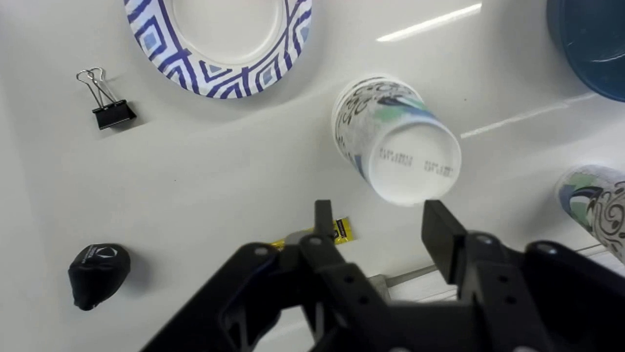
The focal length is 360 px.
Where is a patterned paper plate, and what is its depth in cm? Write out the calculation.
Pixel: (222, 44)
Endpoints: (142, 49), (302, 49)
Apparent span = 302 - 142 = 160 px
Real span ≈ 13.4 cm
Distance from the camera = focal length · real span / apparent span = 360 · 13.4 / 160 = 30.1 cm
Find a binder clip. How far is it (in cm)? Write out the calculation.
Pixel: (114, 113)
Endpoints: (92, 67), (118, 123)
Apparent span = √((118 - 92)² + (123 - 67)²) = 62 px
Real span ≈ 5.7 cm
Distance from the camera = focal length · real span / apparent span = 360 · 5.7 / 62 = 33.1 cm
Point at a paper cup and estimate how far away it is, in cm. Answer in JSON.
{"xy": [400, 147], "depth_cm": 24.1}
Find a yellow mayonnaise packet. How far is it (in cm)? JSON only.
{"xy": [343, 236], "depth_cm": 40.9}
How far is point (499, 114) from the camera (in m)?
0.370
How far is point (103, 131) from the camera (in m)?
0.361
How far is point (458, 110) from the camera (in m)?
0.367
